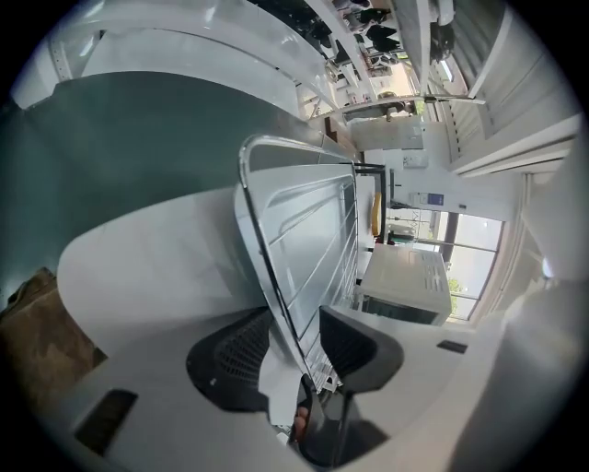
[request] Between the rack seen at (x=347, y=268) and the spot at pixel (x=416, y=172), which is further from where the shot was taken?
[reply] spot at pixel (x=416, y=172)
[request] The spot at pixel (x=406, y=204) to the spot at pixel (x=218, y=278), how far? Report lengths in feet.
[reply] 14.9
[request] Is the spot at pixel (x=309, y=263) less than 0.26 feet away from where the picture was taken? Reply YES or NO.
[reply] NO
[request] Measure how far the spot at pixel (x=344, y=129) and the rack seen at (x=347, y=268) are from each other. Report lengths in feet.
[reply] 11.5
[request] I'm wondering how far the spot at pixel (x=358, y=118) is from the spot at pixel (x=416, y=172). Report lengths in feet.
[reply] 6.8
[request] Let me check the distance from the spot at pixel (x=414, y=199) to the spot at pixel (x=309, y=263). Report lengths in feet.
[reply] 14.6
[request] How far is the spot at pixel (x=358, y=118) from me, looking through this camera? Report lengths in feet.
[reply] 9.0
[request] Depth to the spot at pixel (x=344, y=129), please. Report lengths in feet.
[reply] 8.2
